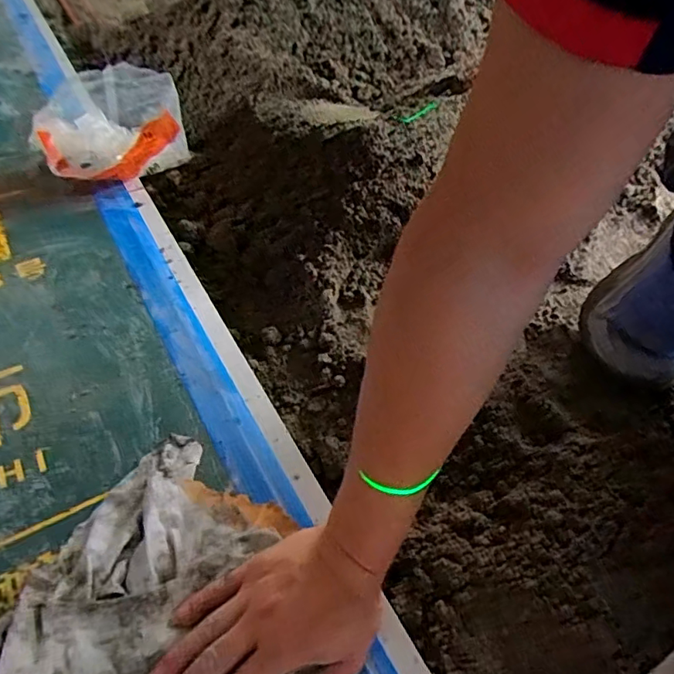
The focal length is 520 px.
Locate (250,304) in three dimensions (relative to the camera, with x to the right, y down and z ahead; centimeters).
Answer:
(-10.8, -4.1, 65.3)

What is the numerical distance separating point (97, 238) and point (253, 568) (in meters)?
0.461

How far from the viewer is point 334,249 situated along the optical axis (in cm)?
62.6

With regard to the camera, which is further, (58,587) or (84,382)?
(84,382)

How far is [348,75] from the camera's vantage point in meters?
1.042

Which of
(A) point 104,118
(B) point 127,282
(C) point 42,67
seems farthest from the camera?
(C) point 42,67

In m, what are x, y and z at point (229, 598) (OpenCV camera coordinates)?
(-0.078, 0.190, 0.379)

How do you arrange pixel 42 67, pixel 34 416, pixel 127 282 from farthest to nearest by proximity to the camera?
pixel 42 67, pixel 127 282, pixel 34 416

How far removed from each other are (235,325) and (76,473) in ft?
0.839

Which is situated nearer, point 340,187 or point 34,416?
point 34,416

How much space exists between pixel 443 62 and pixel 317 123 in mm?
551

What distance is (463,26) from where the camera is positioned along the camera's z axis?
1133mm

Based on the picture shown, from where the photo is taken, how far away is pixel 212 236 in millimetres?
687

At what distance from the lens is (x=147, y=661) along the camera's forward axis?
359mm

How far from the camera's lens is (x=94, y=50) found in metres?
1.016

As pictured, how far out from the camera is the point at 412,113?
27.00 inches

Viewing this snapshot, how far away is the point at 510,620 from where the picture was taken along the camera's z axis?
408 mm

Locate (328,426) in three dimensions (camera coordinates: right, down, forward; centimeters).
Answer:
(-0.9, 9.6, 55.9)

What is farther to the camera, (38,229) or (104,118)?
(104,118)

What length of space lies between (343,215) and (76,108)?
45.5cm

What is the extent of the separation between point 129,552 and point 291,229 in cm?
40.2

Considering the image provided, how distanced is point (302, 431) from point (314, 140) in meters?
0.384

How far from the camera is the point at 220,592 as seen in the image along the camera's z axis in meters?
0.384
